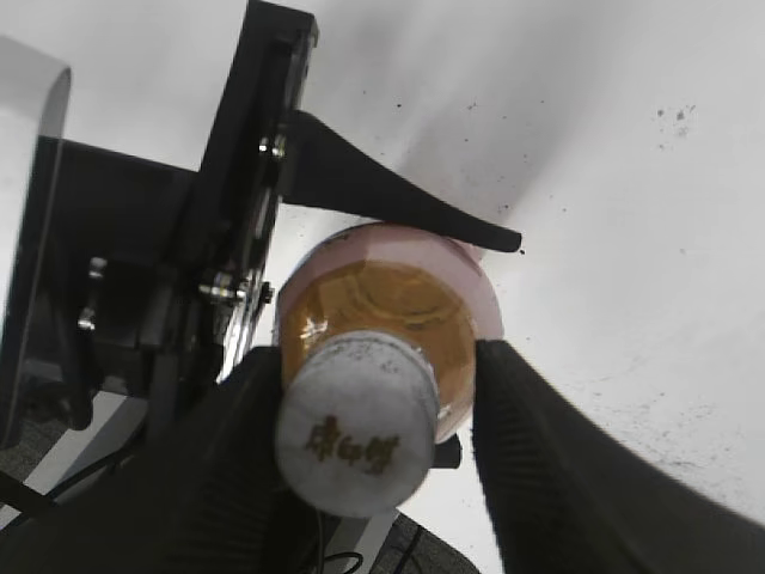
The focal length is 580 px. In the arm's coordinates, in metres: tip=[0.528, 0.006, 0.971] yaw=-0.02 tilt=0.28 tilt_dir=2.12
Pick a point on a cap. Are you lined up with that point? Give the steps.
Cap: pixel (354, 438)
Spot straight below the gripper: (379, 387)
Error right in the picture ≈ -0.001 m
Error up in the picture ≈ 0.000 m
Picture right, in the arm's axes = (cos(yaw), sin(yaw)) = (cos(-0.02), sin(-0.02)) = (1.000, -0.020)
Picture up, in the arm's axes = (-sin(yaw), cos(yaw)) = (0.020, 1.000)
Move = error right × picture right + error up × picture up = -0.001 × (1.000, -0.020) + 0.000 × (0.020, 1.000) = (-0.001, 0.000) m
New position = tip + move = (0.528, 0.006) + (-0.001, 0.000) = (0.527, 0.006) m
Length of the move = √((-0.001)² + 0.000²) = 0.001 m
Lined up (within 0.02 m)? 0.001 < 0.02, so yes
